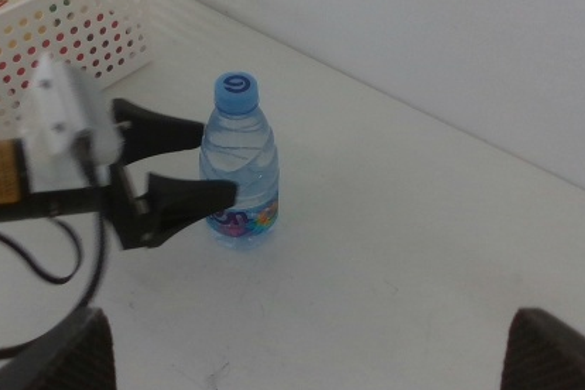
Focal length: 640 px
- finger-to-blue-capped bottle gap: 37 cm
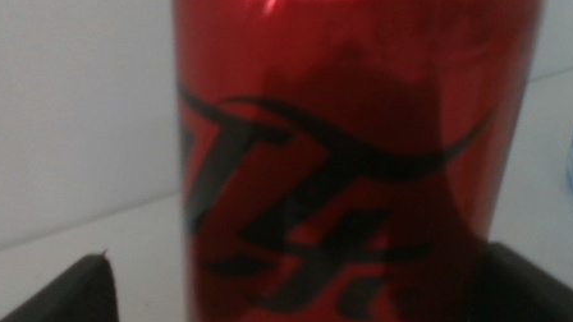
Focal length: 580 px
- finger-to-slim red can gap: 5 cm
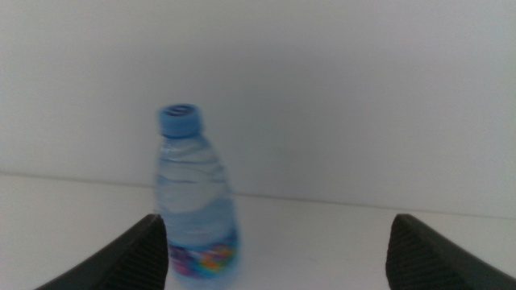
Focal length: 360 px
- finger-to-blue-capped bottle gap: 18 cm
